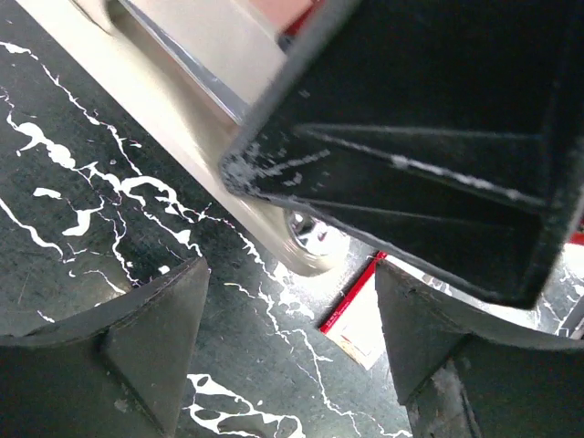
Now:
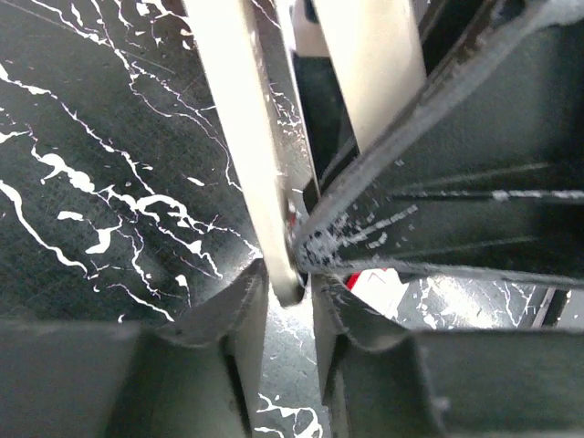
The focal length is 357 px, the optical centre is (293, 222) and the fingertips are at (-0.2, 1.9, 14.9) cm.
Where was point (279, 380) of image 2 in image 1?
[264, 385]
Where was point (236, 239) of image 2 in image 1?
[230, 231]
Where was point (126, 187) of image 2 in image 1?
[110, 165]
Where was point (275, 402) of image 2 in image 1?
[257, 407]
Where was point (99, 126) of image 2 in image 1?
[84, 94]
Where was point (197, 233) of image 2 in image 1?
[186, 221]
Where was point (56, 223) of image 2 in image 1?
[31, 199]
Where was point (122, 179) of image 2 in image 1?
[107, 156]
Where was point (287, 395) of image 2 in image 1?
[271, 401]
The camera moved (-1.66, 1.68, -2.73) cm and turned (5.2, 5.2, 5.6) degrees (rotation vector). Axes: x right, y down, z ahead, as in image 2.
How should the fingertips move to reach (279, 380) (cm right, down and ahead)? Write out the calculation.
Same point in image 1: (264, 385)
Lens distortion: small
Without the rotation = (264, 385) rotated by (-5.2, -5.2, -5.6) degrees = (248, 432)
Shift in y = 432 - 380 = 52 px
Pixels from centre = 432 - 222 = 210 px
Depth = (focal length * move down - pixels from centre * move ahead) / shift = (357 * 1.68 - 210 * (-2.73)) / 52 = (599.76 - (-573.3)) / 52 = 1173.06 / 52 = 22.6 cm
Right of the camera = (x - centre x) * depth / focal length = (279 - 293) * 22.6 / 357 = -0.9 cm
Down from the camera = (y - centre y) * depth / focal length = (380 - 222) * 22.6 / 357 = 10.0 cm
Offset = (right, down, depth) - fingertips = (-0.9, 10.0, 22.6) - (-0.2, 1.9, 14.9) = (-0.7, 8.1, 7.7) cm
Would the fingertips close on that exact spot? no
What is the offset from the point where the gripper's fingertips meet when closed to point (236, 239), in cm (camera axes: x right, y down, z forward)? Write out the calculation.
Same point in image 1: (230, 231)
Lens distortion: small
Without the rotation = (230, 231) rotated by (-5.2, -5.2, -5.6) degrees = (198, 272)
Shift in x = 198 - 236 = -38 px
Pixels from centre = 198 - 293 = -95 px
Depth = (focal length * move right - pixels from centre * move ahead) / shift = (357 * (-1.66) - (-95) * (-2.73)) / (-38) = (-592.62 - 259.35) / (-38) = -851.97 / (-38) = 22.4 cm
Right of the camera = (x - centre x) * depth / focal length = (236 - 293) * 22.4 / 357 = -3.6 cm
Down from the camera = (y - centre y) * depth / focal length = (239 - 222) * 22.4 / 357 = 1.1 cm
Offset = (right, down, depth) - fingertips = (-3.6, 1.1, 22.4) - (-0.2, 1.9, 14.9) = (-3.4, -0.8, 7.5) cm
Would the fingertips close on that exact spot? no
